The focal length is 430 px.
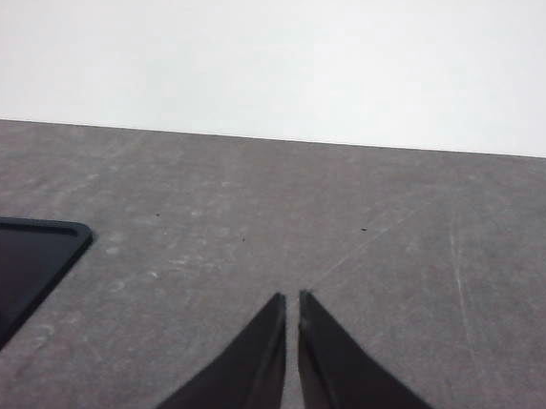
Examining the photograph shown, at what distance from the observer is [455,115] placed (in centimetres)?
69.1

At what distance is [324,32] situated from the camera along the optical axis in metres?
0.649

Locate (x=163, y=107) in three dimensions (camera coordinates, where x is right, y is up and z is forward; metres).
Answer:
(-0.180, 0.161, 0.724)

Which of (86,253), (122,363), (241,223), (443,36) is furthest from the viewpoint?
(443,36)

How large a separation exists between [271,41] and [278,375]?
633mm

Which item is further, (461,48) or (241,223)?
(461,48)

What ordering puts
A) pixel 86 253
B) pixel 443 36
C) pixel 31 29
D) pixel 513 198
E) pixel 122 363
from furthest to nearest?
pixel 31 29
pixel 443 36
pixel 513 198
pixel 86 253
pixel 122 363

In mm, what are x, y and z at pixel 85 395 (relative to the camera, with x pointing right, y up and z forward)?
(-114, -117, 271)

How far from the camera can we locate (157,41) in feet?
2.215

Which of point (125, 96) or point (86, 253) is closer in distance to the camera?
point (86, 253)

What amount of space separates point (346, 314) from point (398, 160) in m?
0.386

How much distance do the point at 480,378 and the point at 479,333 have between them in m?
0.047

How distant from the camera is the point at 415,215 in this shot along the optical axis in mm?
503

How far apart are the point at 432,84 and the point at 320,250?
396mm

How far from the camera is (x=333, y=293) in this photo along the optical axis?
0.367 meters

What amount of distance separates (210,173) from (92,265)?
0.230 meters

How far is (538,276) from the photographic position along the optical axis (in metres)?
0.399

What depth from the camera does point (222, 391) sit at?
76mm

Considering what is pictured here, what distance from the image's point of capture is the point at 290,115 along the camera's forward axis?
712 mm

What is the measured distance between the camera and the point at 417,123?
0.701m

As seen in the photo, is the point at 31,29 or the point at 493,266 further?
the point at 31,29

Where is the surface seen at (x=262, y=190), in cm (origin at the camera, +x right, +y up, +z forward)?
(-1.3, 1.8, 54.9)

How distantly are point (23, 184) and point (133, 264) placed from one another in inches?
9.20
